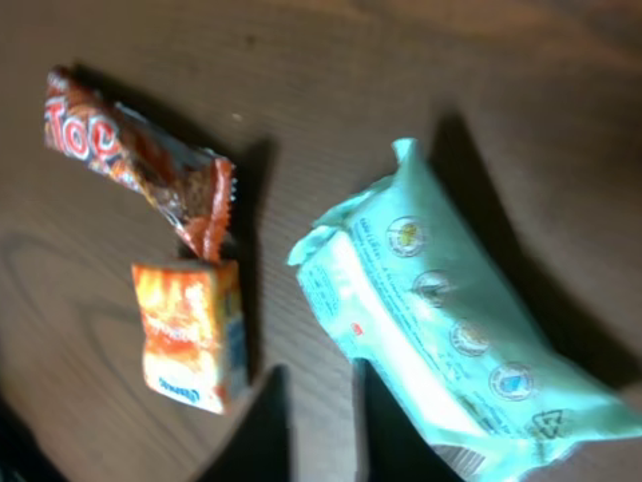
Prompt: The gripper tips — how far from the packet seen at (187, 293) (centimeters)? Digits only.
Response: 12.5

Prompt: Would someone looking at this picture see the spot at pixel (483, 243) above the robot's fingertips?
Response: yes

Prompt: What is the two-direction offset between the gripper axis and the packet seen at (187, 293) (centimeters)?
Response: left 6.0, then down 3.7

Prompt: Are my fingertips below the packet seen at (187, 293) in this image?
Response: yes

